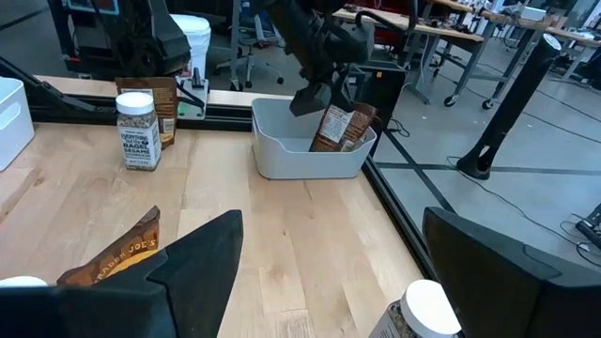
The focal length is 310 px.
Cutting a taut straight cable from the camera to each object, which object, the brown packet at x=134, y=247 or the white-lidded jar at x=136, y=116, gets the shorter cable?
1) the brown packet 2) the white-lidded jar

1

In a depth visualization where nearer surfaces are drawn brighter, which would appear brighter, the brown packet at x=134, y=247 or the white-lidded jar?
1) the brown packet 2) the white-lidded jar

1

